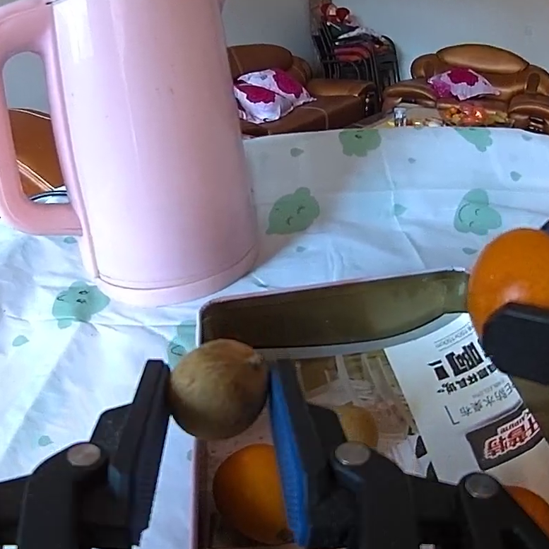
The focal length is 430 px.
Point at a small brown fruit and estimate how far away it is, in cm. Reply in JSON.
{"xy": [218, 399], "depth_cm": 10.2}
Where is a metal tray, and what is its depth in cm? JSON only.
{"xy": [323, 312], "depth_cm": 22.2}
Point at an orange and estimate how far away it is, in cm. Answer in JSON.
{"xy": [249, 491], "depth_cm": 13.4}
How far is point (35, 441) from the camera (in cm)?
19.8
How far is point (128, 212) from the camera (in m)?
0.280
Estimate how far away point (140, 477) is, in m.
0.076
